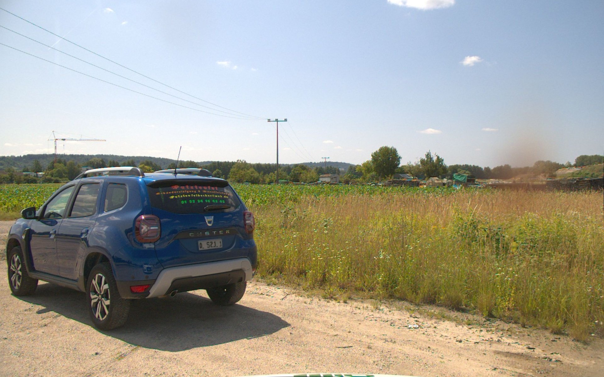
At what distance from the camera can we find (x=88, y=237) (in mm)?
5533

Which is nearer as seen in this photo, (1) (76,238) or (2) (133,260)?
(2) (133,260)

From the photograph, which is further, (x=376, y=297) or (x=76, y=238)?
(x=376, y=297)

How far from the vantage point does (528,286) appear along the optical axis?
6004 millimetres

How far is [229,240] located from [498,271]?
3450 millimetres

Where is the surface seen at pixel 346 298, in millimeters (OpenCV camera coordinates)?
(521, 1414, 6630)

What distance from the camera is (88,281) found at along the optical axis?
18.8 feet

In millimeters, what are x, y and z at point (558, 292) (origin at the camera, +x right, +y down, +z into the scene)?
(2904, 1177, 5870)

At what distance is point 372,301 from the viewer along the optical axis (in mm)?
6697

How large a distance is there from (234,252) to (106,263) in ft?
4.44

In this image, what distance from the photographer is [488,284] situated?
6111mm

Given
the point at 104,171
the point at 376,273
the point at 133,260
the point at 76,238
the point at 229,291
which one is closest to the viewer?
the point at 133,260

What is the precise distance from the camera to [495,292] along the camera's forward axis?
6190 mm

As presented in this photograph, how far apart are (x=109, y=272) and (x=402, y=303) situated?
144 inches

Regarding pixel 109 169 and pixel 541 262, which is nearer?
pixel 109 169

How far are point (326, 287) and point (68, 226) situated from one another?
361 centimetres

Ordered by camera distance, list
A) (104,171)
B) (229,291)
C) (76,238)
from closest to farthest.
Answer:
(76,238) < (104,171) < (229,291)

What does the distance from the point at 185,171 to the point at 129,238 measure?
1.73 m

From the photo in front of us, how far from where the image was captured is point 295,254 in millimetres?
8825

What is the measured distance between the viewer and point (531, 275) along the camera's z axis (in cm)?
636

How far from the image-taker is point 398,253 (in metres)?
7.65

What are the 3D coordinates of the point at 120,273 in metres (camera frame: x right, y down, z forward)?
(-1.88, 0.85, 5.12)

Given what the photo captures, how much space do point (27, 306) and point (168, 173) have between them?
2622mm
